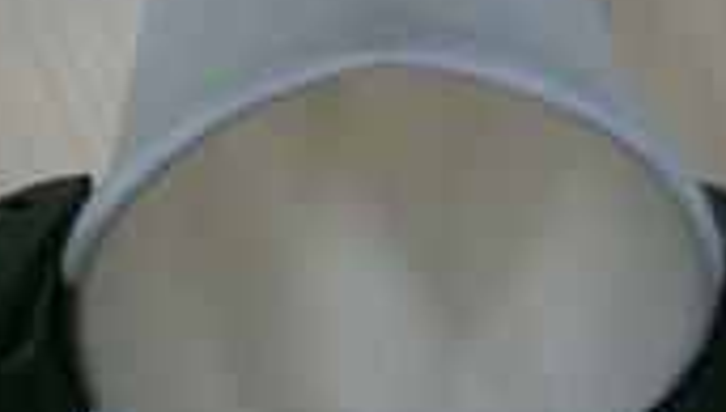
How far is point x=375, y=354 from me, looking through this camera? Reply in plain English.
I'd estimate 0.091 metres.
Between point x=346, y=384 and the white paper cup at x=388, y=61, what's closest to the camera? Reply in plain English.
The white paper cup at x=388, y=61, I think.
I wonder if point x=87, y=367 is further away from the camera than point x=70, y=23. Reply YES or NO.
NO
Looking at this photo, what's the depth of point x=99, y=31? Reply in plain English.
The depth is 0.201 metres.
